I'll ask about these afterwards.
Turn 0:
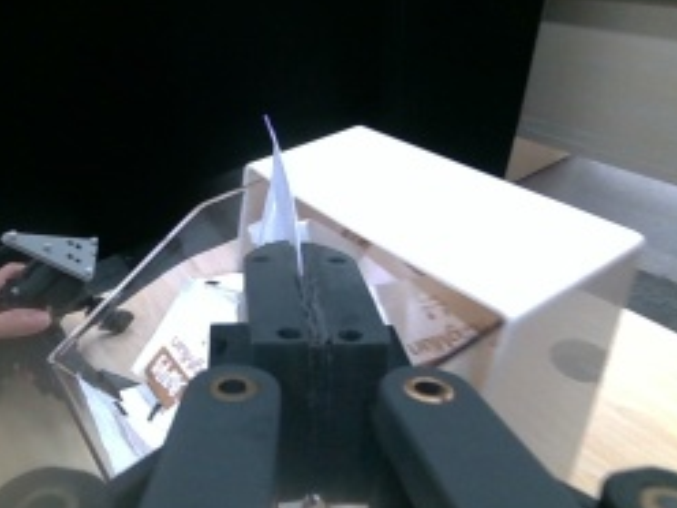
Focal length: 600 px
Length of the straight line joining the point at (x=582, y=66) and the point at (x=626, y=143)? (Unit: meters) Around 0.242 m.
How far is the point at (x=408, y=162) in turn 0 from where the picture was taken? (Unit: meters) It's 0.257 m away.
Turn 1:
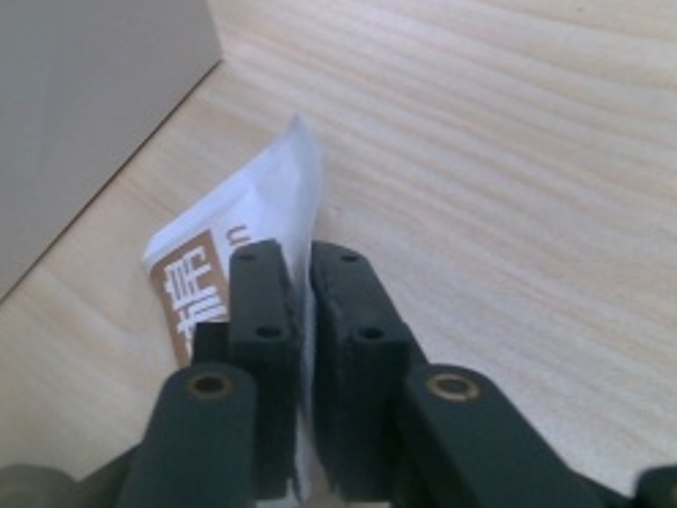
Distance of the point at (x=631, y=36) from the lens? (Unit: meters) Roughly 0.155 m from the viewpoint.
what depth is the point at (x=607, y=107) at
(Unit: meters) The point at (x=607, y=107) sits about 0.145 m away.
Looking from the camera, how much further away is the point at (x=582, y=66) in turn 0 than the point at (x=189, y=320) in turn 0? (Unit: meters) Around 1.521 m deeper.
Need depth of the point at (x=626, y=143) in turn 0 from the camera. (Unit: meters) The camera is 1.769 m from the point at (x=626, y=143) in turn 0.
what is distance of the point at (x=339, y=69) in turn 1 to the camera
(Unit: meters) 0.158 m or so.
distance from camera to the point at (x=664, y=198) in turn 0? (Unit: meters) Estimated at 2.045 m.
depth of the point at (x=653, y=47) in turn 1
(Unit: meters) Approximately 0.153 m.
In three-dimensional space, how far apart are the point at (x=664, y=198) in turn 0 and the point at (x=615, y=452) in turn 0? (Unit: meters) approx 1.826 m
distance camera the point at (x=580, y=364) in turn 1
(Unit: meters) 0.118 m.
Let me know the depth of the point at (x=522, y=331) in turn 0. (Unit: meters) Roughly 0.178 m from the viewpoint.
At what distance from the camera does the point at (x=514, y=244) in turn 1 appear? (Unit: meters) Estimated at 0.130 m.
